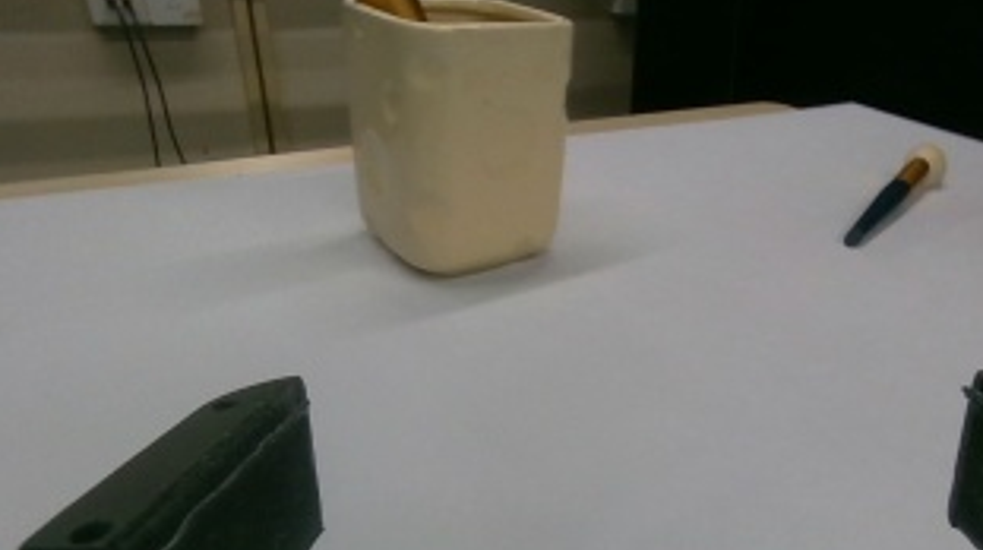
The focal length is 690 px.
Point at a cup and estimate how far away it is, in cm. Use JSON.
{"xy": [459, 77], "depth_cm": 26.7}
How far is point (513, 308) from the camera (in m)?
0.301
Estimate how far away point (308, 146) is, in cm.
147.5
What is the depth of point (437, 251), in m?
0.304
